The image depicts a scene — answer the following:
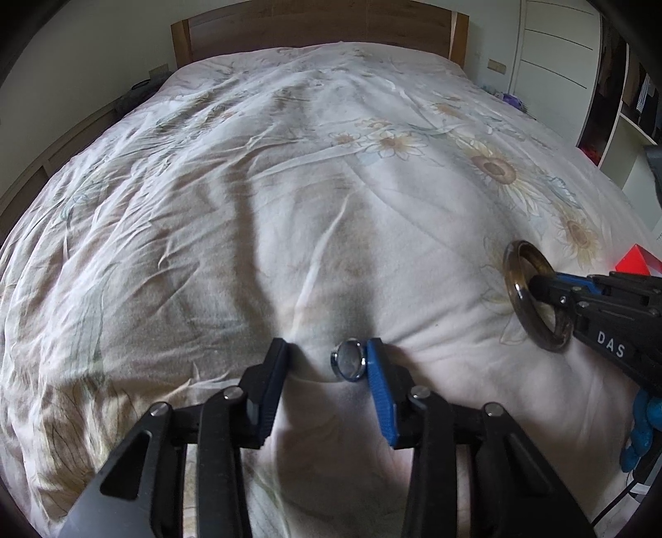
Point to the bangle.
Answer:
[512,269]

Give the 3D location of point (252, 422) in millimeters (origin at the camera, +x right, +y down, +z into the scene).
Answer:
(-22, 41, 62)

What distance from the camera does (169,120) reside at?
29.9 centimetres

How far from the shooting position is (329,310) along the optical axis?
116 mm

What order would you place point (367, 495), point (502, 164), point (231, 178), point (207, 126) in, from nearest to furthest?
point (367, 495) < point (231, 178) < point (502, 164) < point (207, 126)

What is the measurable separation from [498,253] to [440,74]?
1.16m

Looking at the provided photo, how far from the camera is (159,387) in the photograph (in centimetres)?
9.0

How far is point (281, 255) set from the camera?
13.2 cm

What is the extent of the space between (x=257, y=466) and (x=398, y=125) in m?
0.30

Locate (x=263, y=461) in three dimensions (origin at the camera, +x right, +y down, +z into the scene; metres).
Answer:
(-0.025, 0.072, 0.078)

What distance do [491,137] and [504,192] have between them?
0.553ft

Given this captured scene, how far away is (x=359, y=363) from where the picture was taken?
0.10m

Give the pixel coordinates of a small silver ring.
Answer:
[350, 360]

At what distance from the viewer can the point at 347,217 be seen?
14.9 centimetres

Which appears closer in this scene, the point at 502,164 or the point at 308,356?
the point at 308,356

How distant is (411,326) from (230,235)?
0.11 metres

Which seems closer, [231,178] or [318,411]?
[318,411]

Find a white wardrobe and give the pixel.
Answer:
[554,45]

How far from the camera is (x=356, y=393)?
96 millimetres

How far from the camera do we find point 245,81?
533mm

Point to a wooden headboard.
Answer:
[318, 24]
